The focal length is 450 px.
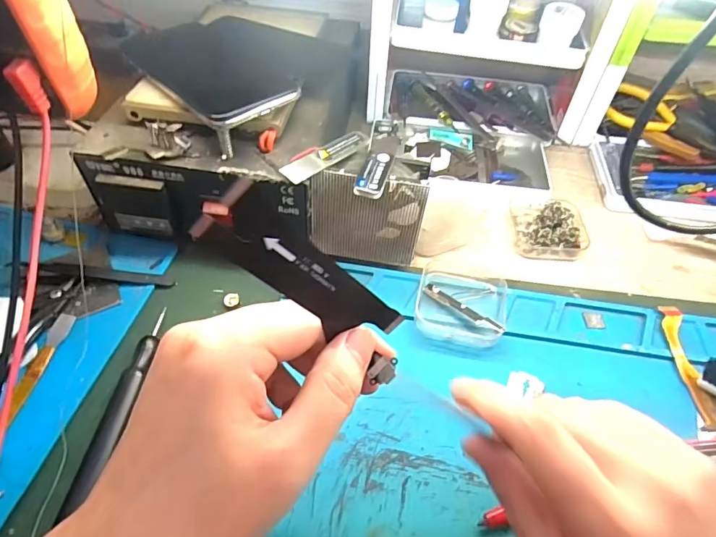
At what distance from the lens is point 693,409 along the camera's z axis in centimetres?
29.5

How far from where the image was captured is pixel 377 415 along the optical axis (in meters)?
0.29

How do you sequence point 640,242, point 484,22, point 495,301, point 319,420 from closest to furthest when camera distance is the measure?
point 319,420 < point 495,301 < point 640,242 < point 484,22

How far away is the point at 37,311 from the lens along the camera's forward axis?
12.15 inches

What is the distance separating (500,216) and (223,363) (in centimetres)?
30.9

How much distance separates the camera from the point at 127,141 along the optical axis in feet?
1.04

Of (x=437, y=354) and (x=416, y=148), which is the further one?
(x=416, y=148)

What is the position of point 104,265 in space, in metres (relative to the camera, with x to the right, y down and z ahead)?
(-0.195, -0.003, 0.347)

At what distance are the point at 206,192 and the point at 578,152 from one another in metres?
0.39

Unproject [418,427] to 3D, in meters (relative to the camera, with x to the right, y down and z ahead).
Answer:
(0.038, 0.099, 0.282)

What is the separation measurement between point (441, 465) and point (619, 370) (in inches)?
5.81

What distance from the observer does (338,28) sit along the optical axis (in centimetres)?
41.6

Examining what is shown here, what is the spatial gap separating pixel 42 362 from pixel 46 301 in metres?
0.04

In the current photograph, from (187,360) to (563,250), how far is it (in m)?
0.33

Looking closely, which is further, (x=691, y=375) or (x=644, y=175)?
(x=644, y=175)

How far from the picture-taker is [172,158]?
11.92 inches

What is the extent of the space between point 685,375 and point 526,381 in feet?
0.36

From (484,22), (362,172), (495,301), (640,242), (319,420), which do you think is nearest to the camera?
(319,420)

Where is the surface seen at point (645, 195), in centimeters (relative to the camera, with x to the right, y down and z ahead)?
(27.4, -7.0, 43.2)

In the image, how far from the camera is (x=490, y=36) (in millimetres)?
439

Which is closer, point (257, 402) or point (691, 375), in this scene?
point (257, 402)

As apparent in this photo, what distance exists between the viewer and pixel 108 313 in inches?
12.83

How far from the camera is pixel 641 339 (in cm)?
32.5
